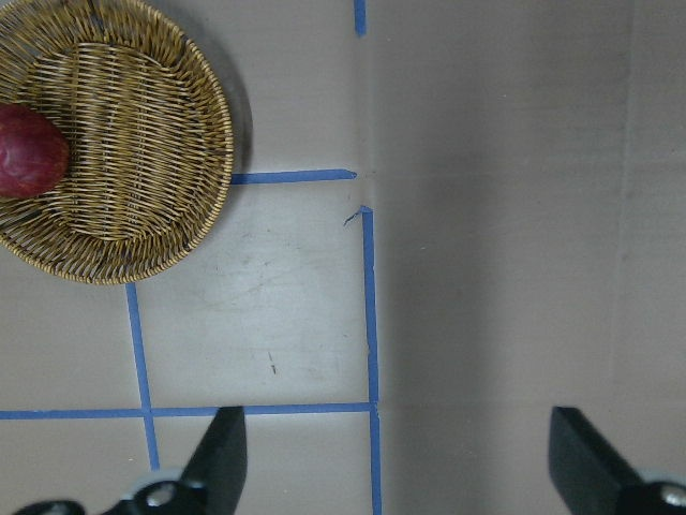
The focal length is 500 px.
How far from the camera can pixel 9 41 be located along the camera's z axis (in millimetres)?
429

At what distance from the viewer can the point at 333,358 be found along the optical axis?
50.5 cm

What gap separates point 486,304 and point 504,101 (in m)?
0.189

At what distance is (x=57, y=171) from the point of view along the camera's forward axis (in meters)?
0.439

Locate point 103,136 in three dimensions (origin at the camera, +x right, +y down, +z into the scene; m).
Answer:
(-0.227, -0.110, 0.456)

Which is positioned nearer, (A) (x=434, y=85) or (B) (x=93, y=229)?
(A) (x=434, y=85)

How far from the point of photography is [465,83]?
17.38 inches

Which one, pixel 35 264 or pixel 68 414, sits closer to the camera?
pixel 35 264

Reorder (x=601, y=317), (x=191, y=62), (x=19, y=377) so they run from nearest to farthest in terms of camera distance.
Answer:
1. (x=191, y=62)
2. (x=601, y=317)
3. (x=19, y=377)

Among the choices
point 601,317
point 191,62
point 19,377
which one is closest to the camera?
point 191,62

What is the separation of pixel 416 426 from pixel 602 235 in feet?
0.864

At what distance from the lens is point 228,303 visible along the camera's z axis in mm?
495

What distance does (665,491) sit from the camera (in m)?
0.102

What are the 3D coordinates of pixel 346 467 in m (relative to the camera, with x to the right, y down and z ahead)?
(-0.006, 0.223, 0.533)

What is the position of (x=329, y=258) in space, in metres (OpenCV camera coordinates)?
(-0.022, 0.001, 0.482)

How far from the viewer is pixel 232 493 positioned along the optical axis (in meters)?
0.127

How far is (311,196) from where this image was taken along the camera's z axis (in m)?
0.469

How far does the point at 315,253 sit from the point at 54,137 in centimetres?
25.0

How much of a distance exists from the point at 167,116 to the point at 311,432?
343 millimetres

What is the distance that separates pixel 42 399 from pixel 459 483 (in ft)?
1.477

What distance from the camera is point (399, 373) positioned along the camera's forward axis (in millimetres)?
506

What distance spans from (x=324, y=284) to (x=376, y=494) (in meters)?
0.240
